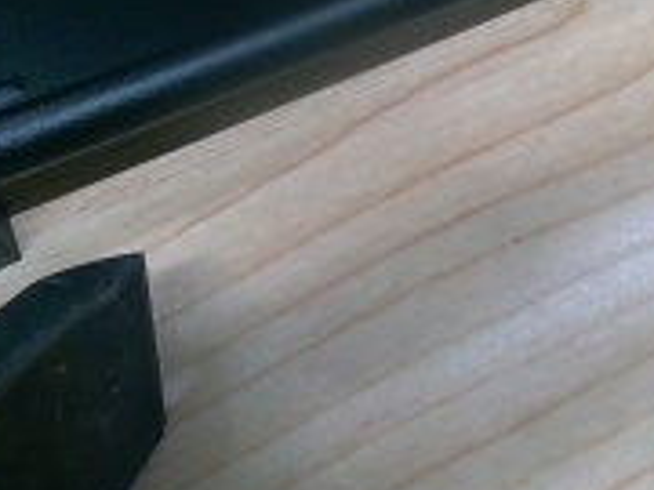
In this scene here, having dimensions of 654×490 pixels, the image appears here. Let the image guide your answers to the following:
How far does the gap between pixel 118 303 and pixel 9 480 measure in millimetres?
23

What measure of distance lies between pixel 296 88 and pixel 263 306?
4.2cm

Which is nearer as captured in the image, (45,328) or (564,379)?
(45,328)

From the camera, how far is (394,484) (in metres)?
0.11

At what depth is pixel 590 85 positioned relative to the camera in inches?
5.58

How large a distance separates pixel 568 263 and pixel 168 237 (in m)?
0.07

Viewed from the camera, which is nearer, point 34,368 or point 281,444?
point 34,368

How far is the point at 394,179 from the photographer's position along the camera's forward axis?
5.47 inches

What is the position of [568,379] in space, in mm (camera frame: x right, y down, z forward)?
(37, 21, 118)

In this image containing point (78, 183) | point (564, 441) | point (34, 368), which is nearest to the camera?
point (34, 368)

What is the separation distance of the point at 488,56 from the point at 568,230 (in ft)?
0.13

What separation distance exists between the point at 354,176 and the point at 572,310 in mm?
45

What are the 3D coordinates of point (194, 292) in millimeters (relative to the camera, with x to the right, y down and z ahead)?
(-21, 8, 133)

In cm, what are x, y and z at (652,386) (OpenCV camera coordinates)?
(5.0, 2.2, 11.5)

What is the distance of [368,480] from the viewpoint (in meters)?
0.12

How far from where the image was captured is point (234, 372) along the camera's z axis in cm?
12.5

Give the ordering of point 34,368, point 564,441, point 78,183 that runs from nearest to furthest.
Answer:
point 34,368, point 564,441, point 78,183

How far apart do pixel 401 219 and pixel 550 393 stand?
0.127ft

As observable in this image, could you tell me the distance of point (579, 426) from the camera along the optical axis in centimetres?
11.4

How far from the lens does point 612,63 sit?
143 millimetres

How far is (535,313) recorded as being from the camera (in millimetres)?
123

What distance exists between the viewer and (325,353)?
125 mm

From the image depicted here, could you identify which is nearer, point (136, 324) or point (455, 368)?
point (136, 324)
